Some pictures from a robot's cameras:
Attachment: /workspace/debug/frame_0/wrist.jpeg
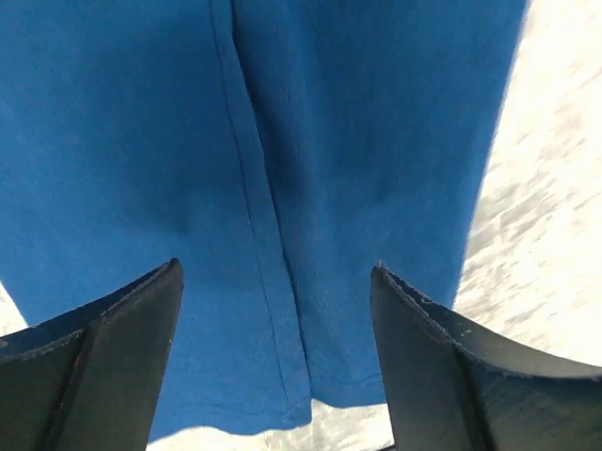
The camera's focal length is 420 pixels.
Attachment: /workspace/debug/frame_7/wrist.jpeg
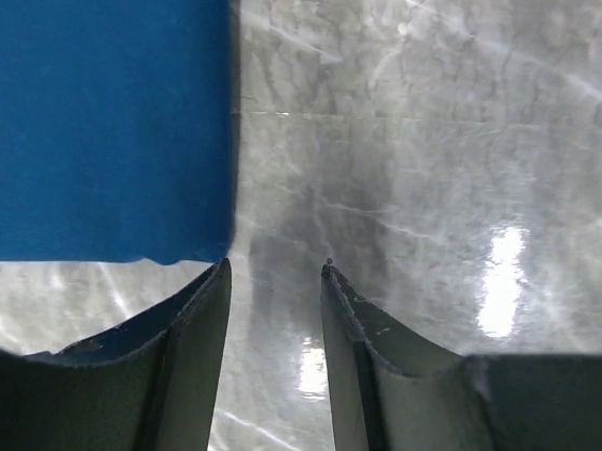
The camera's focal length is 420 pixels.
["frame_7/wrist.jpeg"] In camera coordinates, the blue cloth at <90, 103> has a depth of 17.3cm.
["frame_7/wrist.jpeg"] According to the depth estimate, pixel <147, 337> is 8.1cm from the camera.
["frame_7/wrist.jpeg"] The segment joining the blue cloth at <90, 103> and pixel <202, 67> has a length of 5.2cm.
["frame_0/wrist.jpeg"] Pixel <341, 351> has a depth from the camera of 22.0cm.
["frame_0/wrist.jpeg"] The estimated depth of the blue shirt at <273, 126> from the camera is 14.7cm.
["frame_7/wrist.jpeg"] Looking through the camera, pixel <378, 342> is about 8.1cm away.
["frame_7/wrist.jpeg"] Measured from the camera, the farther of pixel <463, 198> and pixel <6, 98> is pixel <6, 98>.
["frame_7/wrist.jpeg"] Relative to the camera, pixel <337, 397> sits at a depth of 9.9cm.
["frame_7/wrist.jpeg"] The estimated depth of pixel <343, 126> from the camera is 15.9cm.
